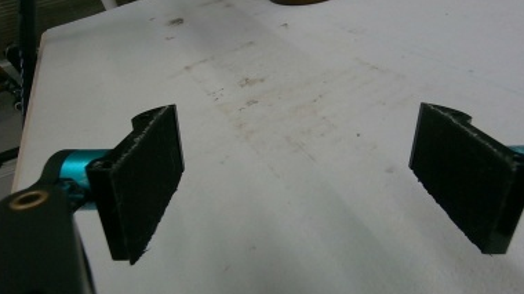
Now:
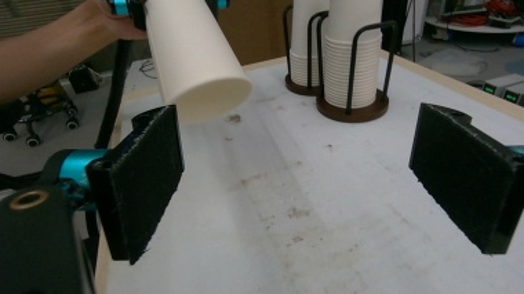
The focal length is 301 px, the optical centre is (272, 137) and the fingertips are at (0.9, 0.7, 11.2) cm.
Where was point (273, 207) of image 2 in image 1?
[223, 82]
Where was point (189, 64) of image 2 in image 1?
out of view
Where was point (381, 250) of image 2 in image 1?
[349, 94]
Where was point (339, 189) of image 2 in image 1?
[298, 56]
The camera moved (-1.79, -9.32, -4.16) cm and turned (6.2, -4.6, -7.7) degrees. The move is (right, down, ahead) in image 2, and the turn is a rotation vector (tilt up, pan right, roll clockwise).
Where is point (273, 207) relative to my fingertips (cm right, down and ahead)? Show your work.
Same point in image 1: (223, 82)
Lens distortion: small
With the camera's turn undone = (223, 82) rotated by (-6.2, 4.6, 7.7) degrees = (253, 111)
Disparity in y = 111 - 207 = -96 px
Pixels from centre = 111 - 137 = -26 px
Depth = (focal length * move down - pixels from centre * move ahead) / disparity = (301 * (-9.32) - (-26) * (-4.16)) / (-96) = (-2805.32 - 108.16) / (-96) = -2913.48 / (-96) = 30.3 cm
Right of the camera = (x - centre x) * depth / focal length = (273 - 272) * 30.3 / 301 = 0.1 cm
Down from the camera = (y - centre y) * depth / focal length = (207 - 137) * 30.3 / 301 = 7.0 cm
Offset = (right, down, depth) - fingertips = (0.1, 7.0, 30.3) - (0.9, 0.7, 11.2) = (-0.8, 6.3, 19.1) cm
Is that point where the fingertips would close? no
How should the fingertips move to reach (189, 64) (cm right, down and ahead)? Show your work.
Same point in image 1: out of view, so can't triangulate
Depth ≈ 19.8 cm
Right of the camera = (x - centre x) * depth / focal length = (189 - 272) * 19.8 / 301 = -5.5 cm
Down from the camera = (y - centre y) * depth / focal length = (64 - 137) * 19.8 / 301 = -4.8 cm
Offset = (right, down, depth) - fingertips = (-5.5, -4.8, 19.8) - (0.9, 0.7, 11.2) = (-6.4, -5.5, 8.6) cm
Is that point where the fingertips would close? no
